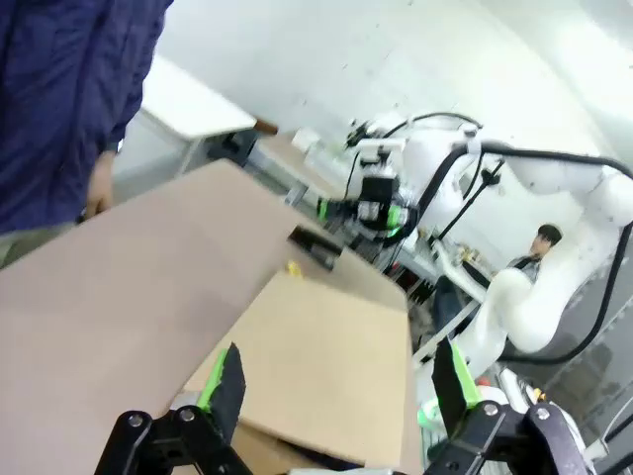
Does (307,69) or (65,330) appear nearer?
(65,330)

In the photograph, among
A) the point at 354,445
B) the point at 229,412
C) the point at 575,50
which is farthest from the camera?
the point at 575,50

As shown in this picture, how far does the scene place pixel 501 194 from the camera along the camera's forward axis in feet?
9.54

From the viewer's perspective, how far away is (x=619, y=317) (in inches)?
86.57

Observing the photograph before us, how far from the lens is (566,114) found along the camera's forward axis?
267.0cm

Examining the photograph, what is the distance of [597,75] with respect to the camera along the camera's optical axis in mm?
1905

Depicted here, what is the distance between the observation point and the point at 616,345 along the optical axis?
2099 millimetres

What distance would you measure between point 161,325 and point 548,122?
3.54 meters

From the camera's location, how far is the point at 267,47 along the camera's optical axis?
9.345ft

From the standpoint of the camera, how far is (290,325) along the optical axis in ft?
1.30

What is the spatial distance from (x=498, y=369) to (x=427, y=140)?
36.13 inches

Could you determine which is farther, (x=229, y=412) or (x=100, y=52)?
(x=100, y=52)

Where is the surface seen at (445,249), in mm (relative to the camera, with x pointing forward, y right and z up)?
(2104, 789, -41)

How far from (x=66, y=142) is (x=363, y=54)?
9.653ft

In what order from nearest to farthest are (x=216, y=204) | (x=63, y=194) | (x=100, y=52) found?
1. (x=100, y=52)
2. (x=63, y=194)
3. (x=216, y=204)

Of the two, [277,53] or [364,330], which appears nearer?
[364,330]

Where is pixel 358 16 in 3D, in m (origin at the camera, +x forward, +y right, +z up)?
(2.639, 0.358, 1.947)

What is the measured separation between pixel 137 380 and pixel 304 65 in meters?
3.08

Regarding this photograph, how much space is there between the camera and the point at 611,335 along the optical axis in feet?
7.21

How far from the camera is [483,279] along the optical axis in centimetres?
176.9

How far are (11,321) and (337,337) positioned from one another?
361 millimetres

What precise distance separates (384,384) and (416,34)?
309.5 centimetres

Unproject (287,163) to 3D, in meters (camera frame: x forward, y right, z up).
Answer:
(1.699, -0.143, 0.383)
